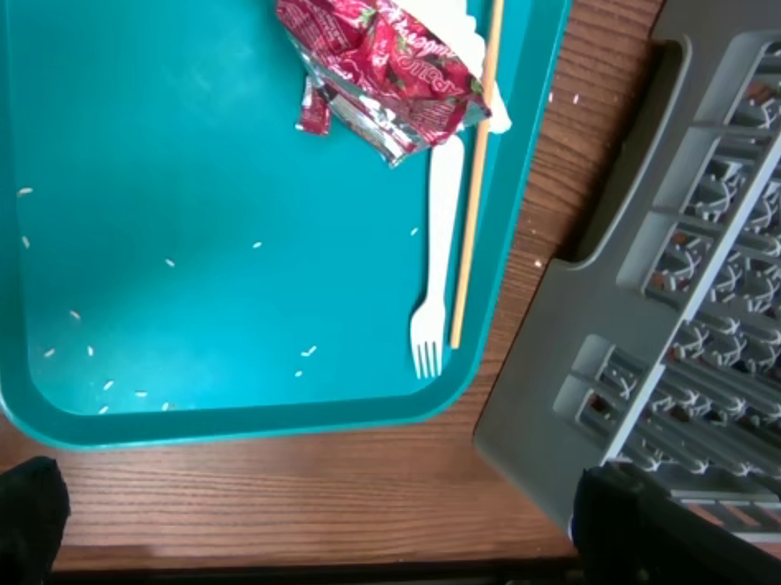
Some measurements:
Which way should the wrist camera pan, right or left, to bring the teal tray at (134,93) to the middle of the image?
Left.
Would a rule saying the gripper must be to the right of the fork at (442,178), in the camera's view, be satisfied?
No.
